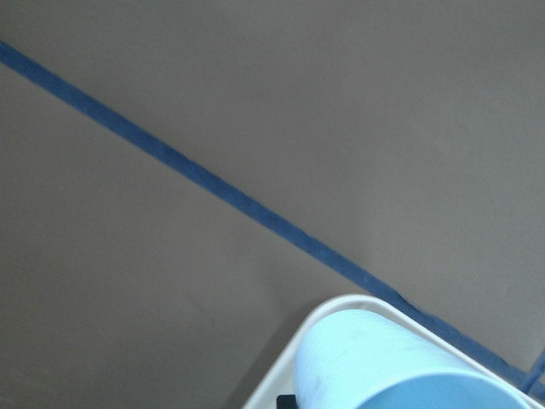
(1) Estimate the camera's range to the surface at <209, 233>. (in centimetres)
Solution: Around 20.9 centimetres.
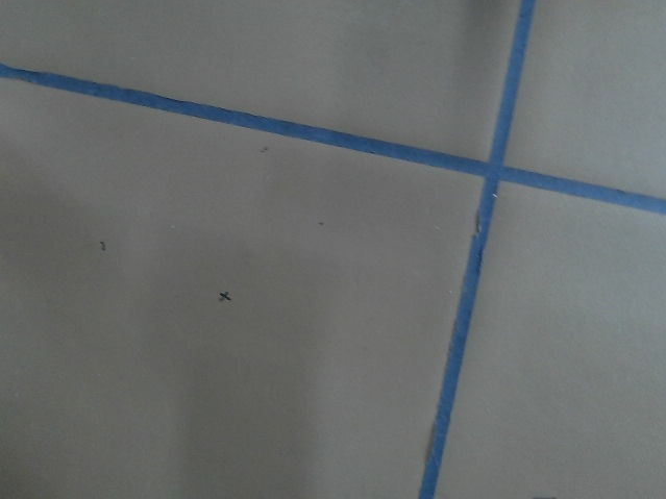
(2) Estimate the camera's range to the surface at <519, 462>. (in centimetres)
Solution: Around 33.6 centimetres.
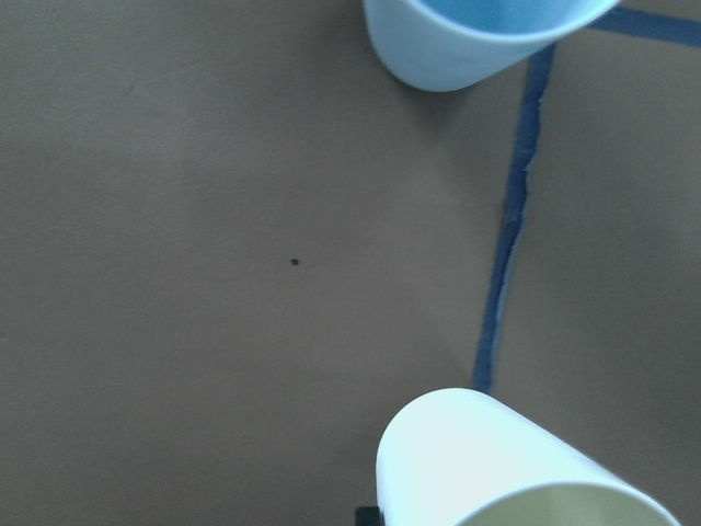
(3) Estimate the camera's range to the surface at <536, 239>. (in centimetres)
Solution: Around 21.7 centimetres.
